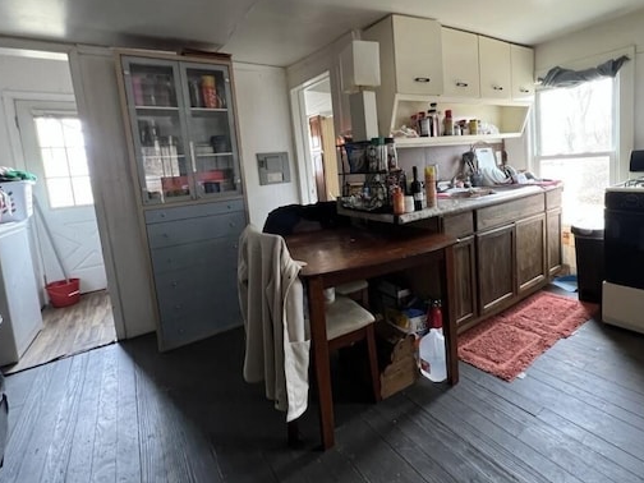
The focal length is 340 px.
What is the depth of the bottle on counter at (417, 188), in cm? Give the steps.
Opposite edges: (412, 166), (421, 210)
Physical size ~ 27.3 cm
Size in pixels = sqrt((421 - 412)**2 + (210 - 166)**2) = 45 px
Distance from the camera = focal length * physical size / size in pixels = 340 * 27.3 / 45 = 206.3 cm
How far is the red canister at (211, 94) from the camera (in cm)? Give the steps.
Opposite edges: (206, 75), (212, 108)
Physical size ~ 26.7 cm
Size in pixels = sqrt((212 - 206)**2 + (108 - 75)**2) = 34 px
Distance from the camera = focal length * physical size / size in pixels = 340 * 26.7 / 34 = 267.0 cm
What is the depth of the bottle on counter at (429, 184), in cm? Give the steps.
Opposite edges: (429, 165), (431, 207)
Physical size ~ 26.3 cm
Size in pixels = sqrt((431 - 429)**2 + (207 - 165)**2) = 42 px
Distance from the camera = focal length * physical size / size in pixels = 340 * 26.3 / 42 = 212.9 cm
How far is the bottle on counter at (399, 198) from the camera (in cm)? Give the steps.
Opposite edges: (398, 186), (398, 215)
Physical size ~ 16.4 cm
Size in pixels = 215 - 186 = 29 px
Distance from the camera = focal length * physical size / size in pixels = 340 * 16.4 / 29 = 192.3 cm
